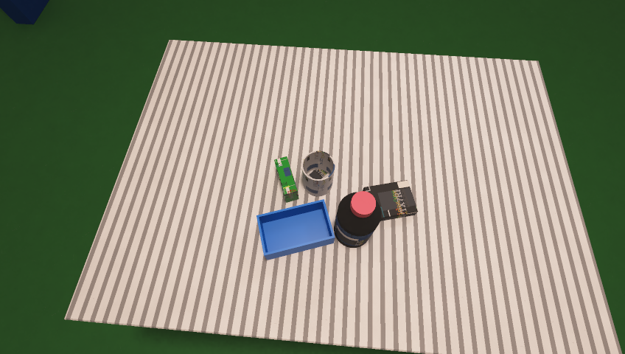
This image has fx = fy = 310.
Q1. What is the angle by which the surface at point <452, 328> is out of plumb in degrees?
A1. 90

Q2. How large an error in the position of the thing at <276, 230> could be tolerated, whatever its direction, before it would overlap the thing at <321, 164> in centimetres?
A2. 2

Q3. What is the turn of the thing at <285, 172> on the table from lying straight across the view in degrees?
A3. 73

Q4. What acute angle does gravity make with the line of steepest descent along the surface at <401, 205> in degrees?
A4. 90

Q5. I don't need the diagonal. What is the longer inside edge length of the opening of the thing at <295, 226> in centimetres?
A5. 10

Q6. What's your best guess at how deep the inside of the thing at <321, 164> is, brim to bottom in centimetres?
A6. 6

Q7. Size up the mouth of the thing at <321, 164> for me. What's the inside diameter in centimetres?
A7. 5

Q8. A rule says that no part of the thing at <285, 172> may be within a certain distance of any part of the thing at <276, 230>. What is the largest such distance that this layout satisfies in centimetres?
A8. 2

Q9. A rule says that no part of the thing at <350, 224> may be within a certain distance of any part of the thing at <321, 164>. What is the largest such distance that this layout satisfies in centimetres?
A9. 4

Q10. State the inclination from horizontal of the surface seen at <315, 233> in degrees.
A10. 0

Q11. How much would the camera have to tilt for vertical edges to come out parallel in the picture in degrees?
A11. 66

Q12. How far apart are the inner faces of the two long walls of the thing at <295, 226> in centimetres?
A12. 5

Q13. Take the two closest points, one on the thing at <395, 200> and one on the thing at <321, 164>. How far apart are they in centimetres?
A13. 5

